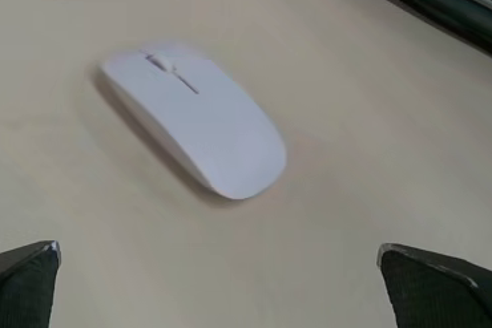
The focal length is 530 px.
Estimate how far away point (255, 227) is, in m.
0.266
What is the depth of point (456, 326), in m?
0.076
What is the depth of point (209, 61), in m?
0.304
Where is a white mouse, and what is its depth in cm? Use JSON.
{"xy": [197, 112], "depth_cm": 27.3}
